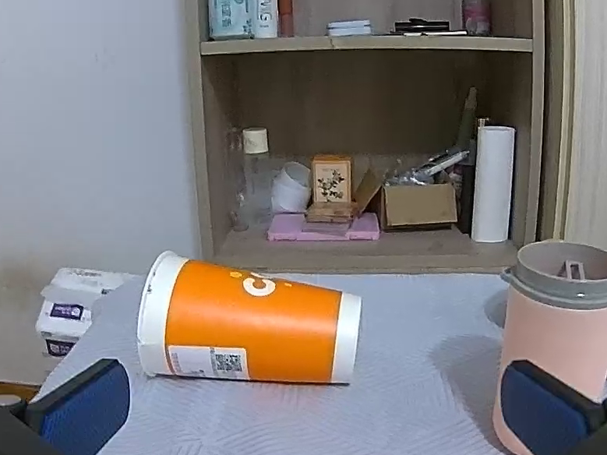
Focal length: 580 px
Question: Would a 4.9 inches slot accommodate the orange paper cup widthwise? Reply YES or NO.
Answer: YES

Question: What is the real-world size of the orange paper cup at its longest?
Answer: approximately 5.5 inches

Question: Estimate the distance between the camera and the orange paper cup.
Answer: approximately 14.0 inches

